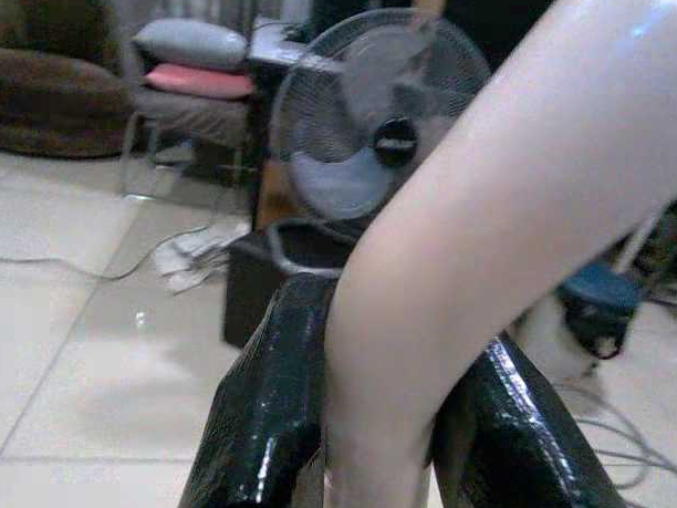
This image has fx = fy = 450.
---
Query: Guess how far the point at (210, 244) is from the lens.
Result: Approx. 124.7cm.
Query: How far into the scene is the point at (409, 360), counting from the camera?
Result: Approx. 6.1cm.
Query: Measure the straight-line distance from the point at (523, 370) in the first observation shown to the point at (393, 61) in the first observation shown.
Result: Approx. 79.8cm.
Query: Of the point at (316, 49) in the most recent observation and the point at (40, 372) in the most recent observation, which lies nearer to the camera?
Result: The point at (316, 49) in the most recent observation.
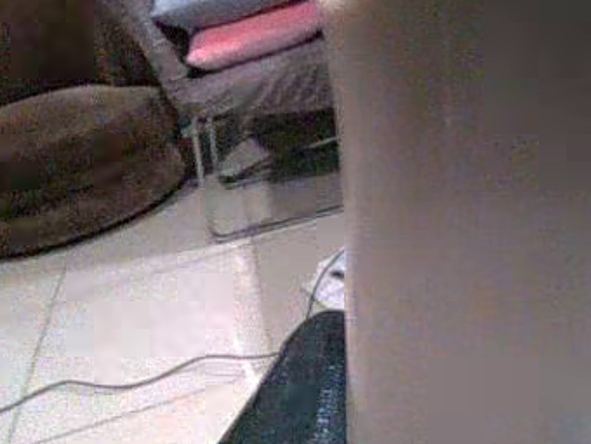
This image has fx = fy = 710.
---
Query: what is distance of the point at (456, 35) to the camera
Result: Approx. 4.5cm.
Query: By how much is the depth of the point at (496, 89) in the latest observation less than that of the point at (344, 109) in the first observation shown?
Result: 74.6cm.
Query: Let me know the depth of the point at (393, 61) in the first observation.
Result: Approx. 77.6cm.
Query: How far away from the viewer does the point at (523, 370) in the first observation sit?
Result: Approx. 6.3cm.
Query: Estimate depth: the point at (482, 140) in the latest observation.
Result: Approx. 4.6cm.
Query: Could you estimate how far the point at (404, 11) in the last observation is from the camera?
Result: Approx. 4.6cm.
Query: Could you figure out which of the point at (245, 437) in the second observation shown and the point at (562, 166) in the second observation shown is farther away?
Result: The point at (245, 437) in the second observation shown.
